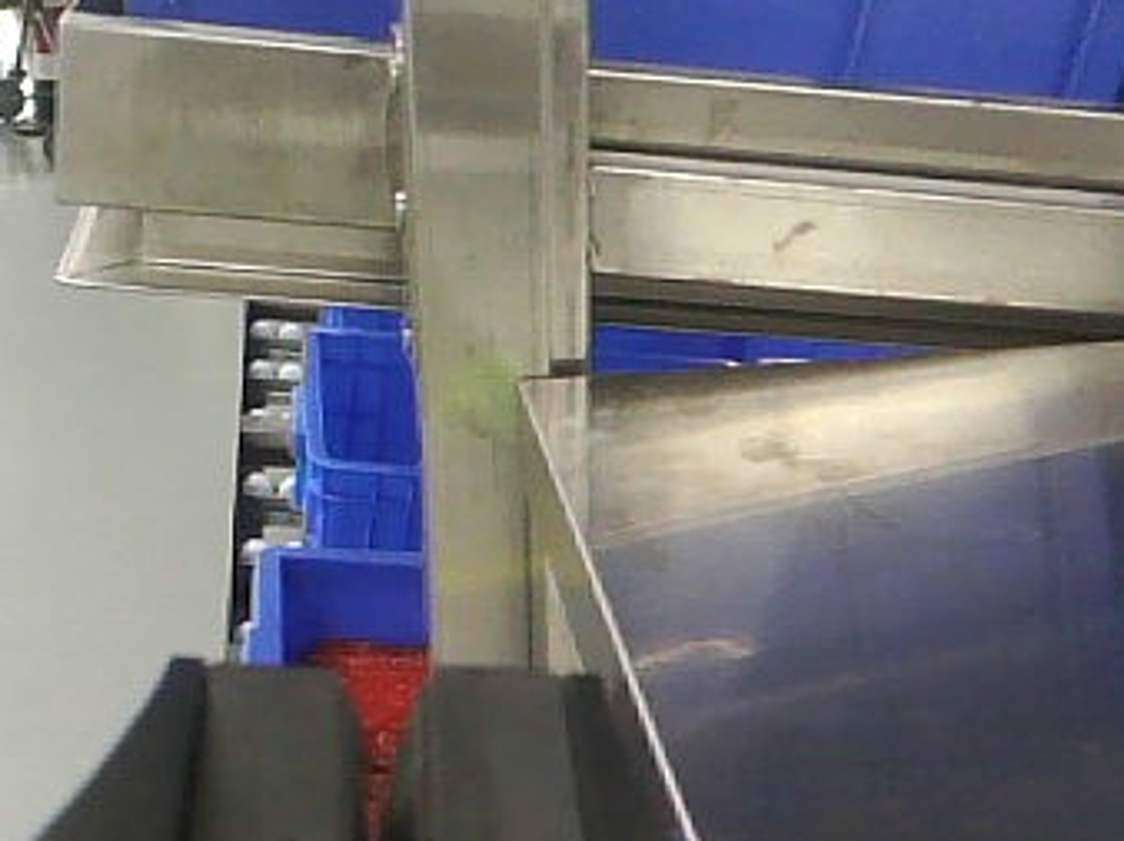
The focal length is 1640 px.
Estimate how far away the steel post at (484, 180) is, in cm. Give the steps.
Physical size ≈ 6.1 cm
Edges: (406, 181), (586, 180)
Size in pixels = sqrt((586 - 406)^2 + (181 - 180)^2) = 180 px
Distance = focal length * physical size / size in pixels = 1640 * 6.1 / 180 = 55.6 cm
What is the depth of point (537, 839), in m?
0.09
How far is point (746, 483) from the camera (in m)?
0.48
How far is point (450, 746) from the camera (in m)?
0.10
